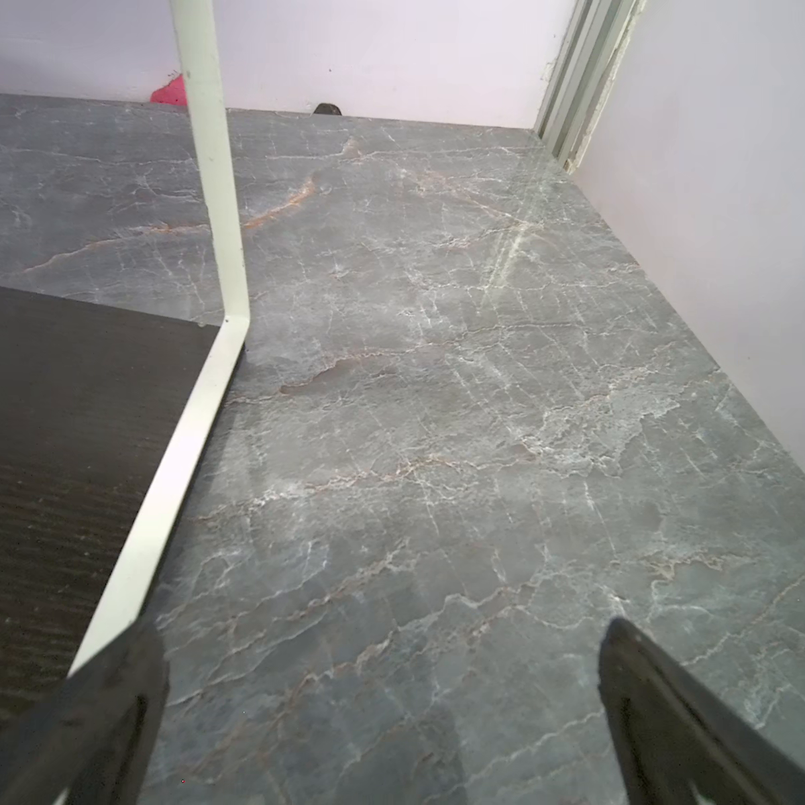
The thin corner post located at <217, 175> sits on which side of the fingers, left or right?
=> Left.
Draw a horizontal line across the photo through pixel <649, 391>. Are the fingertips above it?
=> No.
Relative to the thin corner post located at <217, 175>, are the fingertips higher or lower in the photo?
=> Lower.
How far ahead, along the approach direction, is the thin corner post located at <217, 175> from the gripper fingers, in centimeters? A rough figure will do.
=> 12 cm.
